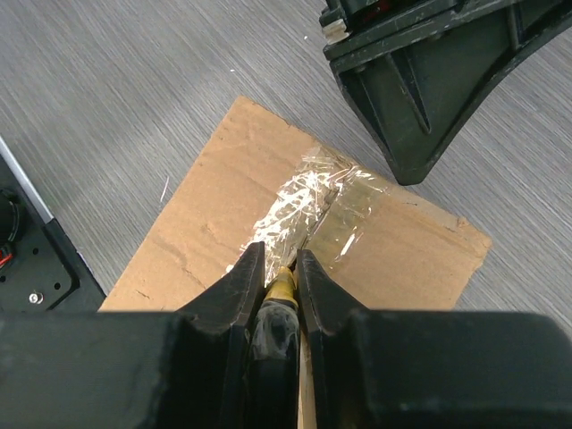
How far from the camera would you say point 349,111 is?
0.984 feet

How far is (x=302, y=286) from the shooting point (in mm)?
100

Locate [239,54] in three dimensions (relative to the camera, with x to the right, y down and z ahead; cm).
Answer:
(-4.4, -14.8, 32.2)

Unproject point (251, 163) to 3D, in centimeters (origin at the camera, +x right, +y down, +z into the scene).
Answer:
(-2.0, -2.9, 20.1)

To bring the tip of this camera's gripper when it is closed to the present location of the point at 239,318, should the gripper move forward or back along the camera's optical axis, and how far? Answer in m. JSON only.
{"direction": "back", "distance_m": 0.076}

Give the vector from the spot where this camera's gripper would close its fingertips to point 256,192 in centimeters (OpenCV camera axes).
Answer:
(-1.4, -3.0, 4.9)

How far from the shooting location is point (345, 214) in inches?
7.44

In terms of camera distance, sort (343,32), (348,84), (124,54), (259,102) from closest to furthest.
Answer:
(343,32) → (348,84) → (259,102) → (124,54)

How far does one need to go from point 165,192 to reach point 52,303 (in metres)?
0.14

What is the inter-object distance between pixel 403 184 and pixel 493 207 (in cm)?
13.3

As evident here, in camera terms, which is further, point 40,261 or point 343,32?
point 40,261

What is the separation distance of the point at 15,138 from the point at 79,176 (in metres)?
0.09

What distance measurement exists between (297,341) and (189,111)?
28.4 centimetres

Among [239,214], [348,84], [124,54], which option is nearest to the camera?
[348,84]

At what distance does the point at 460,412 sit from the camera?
29mm

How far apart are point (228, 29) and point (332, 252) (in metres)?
0.25

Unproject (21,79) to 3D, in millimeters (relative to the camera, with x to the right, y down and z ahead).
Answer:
(-273, -137, 355)

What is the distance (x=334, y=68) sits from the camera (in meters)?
0.14

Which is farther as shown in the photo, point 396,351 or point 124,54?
point 124,54

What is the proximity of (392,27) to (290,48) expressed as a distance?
0.703ft

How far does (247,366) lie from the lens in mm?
75

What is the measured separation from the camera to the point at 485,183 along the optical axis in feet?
0.91

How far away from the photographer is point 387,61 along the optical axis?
0.441 ft

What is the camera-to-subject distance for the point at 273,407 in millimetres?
76

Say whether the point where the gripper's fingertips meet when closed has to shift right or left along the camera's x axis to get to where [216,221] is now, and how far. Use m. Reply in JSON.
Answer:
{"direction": "left", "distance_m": 0.037}

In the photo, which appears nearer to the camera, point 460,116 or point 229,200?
point 460,116

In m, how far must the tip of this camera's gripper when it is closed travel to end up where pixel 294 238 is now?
0.04
